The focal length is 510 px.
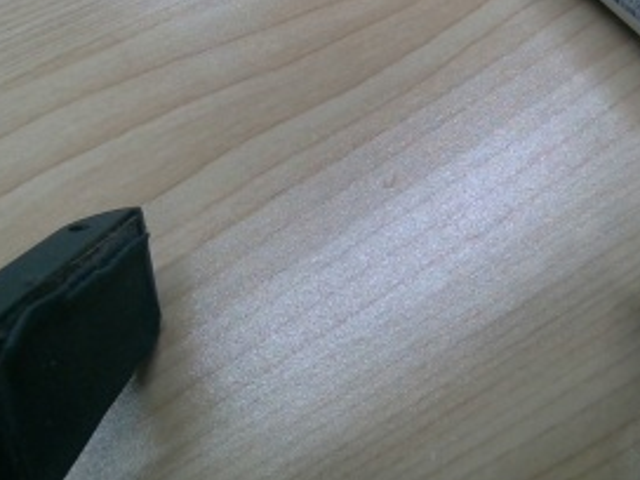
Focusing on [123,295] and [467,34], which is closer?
[123,295]

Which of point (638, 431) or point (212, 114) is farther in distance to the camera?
point (212, 114)

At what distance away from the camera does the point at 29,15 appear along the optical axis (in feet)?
0.44

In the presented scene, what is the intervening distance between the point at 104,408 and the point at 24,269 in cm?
2.2

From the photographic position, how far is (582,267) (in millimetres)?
99

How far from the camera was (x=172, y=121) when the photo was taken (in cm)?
11.9

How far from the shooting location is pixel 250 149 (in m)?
0.12

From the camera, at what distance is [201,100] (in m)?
0.12

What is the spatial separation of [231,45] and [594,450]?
0.383ft

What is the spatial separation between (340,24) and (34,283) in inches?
3.67

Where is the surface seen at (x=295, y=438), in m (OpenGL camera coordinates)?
(-0.004, -0.036, -0.093)

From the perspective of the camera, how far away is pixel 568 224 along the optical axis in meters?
0.10

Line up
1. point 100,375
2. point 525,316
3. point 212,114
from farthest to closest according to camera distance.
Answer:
point 212,114 → point 525,316 → point 100,375

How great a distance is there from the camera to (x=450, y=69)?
4.67 inches

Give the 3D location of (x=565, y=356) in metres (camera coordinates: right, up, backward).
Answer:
(0.047, -0.022, -0.093)

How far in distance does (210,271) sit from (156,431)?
0.03 m

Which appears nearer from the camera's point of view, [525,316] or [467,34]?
[525,316]

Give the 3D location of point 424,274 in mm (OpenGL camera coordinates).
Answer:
(21, -7, -101)

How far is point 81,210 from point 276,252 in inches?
1.67

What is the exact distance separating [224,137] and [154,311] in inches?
1.63

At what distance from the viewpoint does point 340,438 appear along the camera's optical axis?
0.302 feet

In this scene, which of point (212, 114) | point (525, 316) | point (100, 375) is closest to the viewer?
point (100, 375)

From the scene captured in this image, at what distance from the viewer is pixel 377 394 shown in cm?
9.4
